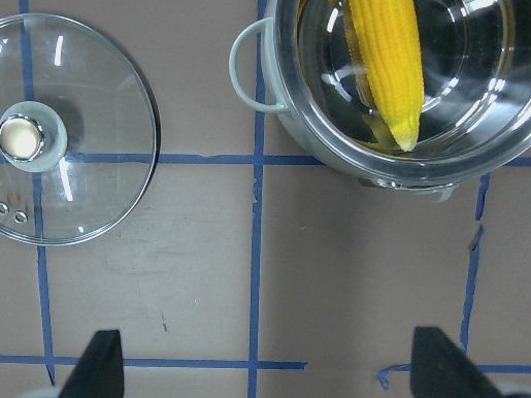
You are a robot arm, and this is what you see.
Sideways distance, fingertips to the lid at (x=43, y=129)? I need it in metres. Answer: Left: 0.198 m
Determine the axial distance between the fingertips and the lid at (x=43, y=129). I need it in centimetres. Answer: 31.9 cm
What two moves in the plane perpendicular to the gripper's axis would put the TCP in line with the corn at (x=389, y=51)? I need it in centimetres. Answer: Right: 11.3 cm / up: 12.9 cm
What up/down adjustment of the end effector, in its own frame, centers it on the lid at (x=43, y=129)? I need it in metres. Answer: Up: 0.065 m
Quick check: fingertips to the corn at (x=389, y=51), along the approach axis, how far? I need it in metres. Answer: 0.274 m
